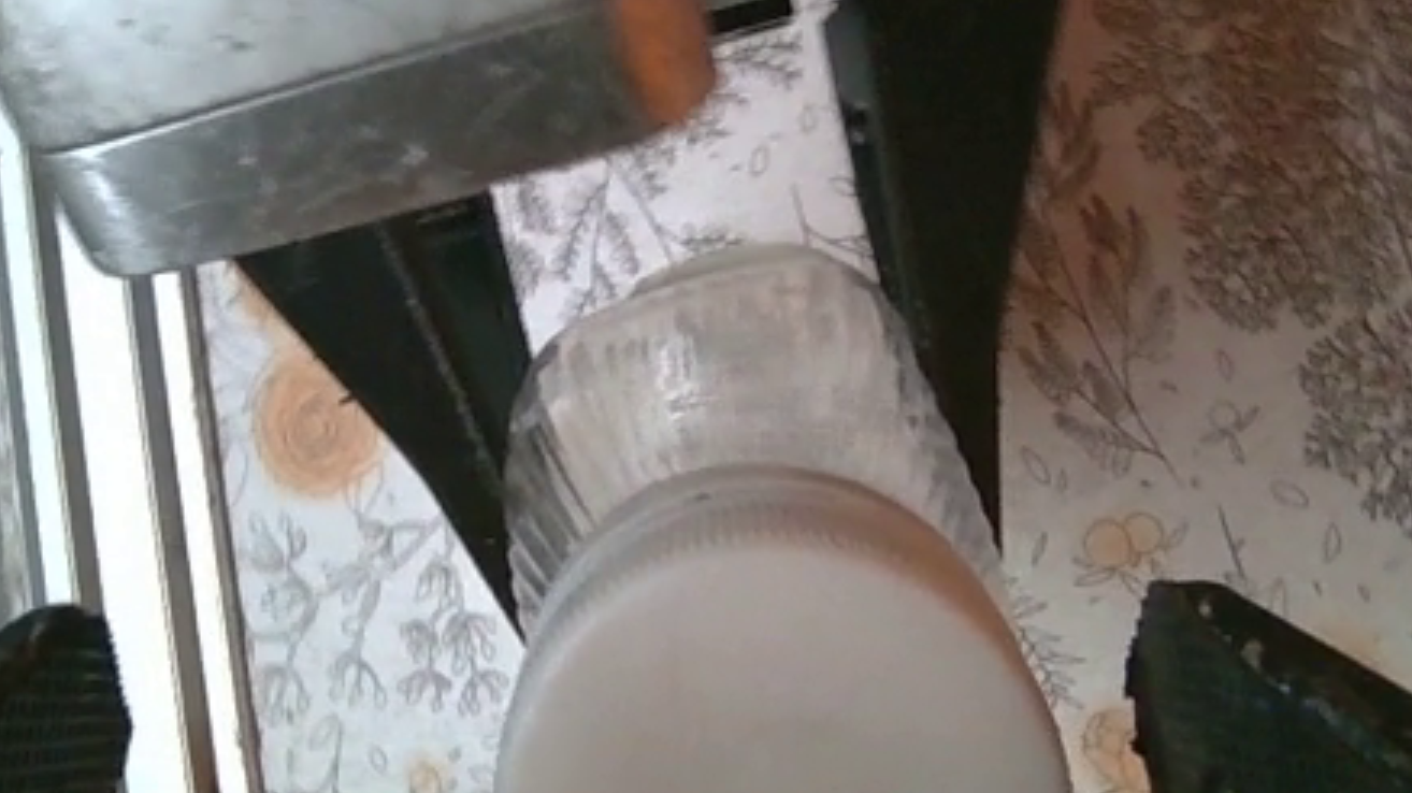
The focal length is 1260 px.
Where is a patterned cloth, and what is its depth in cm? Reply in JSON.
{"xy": [1316, 359], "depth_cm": 25.9}
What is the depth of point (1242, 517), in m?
0.262
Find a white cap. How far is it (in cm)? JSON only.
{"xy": [784, 778], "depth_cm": 8.1}
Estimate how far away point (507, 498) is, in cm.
14.5
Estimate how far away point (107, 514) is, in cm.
34.7
